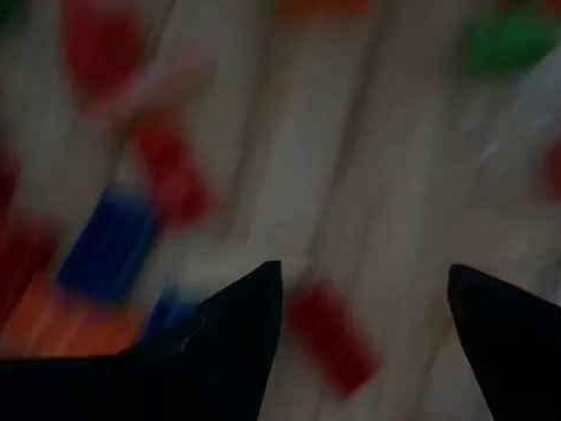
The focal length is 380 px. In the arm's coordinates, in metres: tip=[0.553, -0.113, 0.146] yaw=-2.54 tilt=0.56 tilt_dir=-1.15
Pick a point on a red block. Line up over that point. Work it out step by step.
Red block: pixel (319, 319)
Spot straight below the gripper: (322, 282)
Offset right in the picture ≈ -0.003 m
Offset up in the picture ≈ -0.025 m
Picture right, in the arm's axes = (cos(yaw), sin(yaw)) = (cos(-2.54), sin(-2.54)) = (-0.824, -0.566)
Picture up, in the arm's axes = (-sin(yaw), cos(yaw)) = (0.566, -0.824)
Move = offset right × picture right + offset up × picture up = -0.003 × (-0.824, -0.566) + (-0.025) × (0.566, -0.824) = (-0.012, 0.022) m
Goal = tip + move = (0.553, -0.113) + (-0.012, 0.022) = (0.541, -0.091) m
Distance to move = √((-0.012)² + 0.022²) = 0.025 m
Lined up to begin with (within 0.02 m)? 0.025 ≥ 0.02, so no
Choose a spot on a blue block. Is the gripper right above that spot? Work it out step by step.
Blue block: pixel (105, 257)
Spot straight below the gripper: (322, 282)
Offset right in the picture ≈ -0.135 m
Offset up in the picture ≈ 0.013 m
Picture right, in the arm's axes = (cos(yaw), sin(yaw)) = (cos(-2.54), sin(-2.54)) = (-0.824, -0.566)
Picture up, in the arm's axes = (-sin(yaw), cos(yaw)) = (0.566, -0.824)
Move = offset right × picture right + offset up × picture up = -0.135 × (-0.824, -0.566) + 0.013 × (0.566, -0.824) = (0.119, 0.066) m
Goal = tip + move = (0.553, -0.113) + (0.119, 0.066) = (0.672, -0.047) m
Distance to move = √(0.119² + 0.066²) = 0.136 m
Lined up (within 0.02 m)? 0.136 ≥ 0.02, so no
